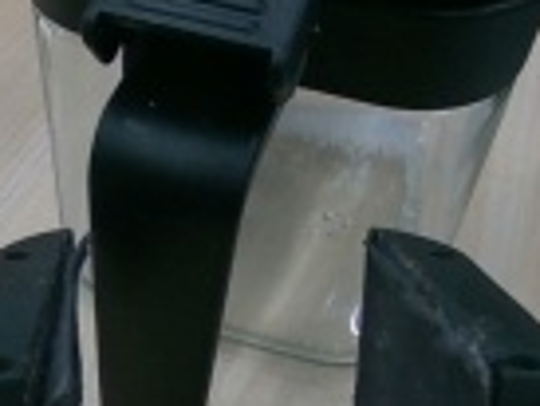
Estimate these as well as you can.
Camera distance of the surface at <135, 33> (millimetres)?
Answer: The surface at <135, 33> sits about 96 millimetres away.
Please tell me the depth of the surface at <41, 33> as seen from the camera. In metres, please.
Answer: It's roughly 0.125 metres from the lens.
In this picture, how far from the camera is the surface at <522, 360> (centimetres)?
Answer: Roughly 7.4 centimetres.
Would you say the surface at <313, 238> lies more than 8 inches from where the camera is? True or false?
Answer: false
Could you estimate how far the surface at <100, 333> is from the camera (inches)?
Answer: About 3.8 inches.
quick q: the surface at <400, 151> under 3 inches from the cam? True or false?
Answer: false
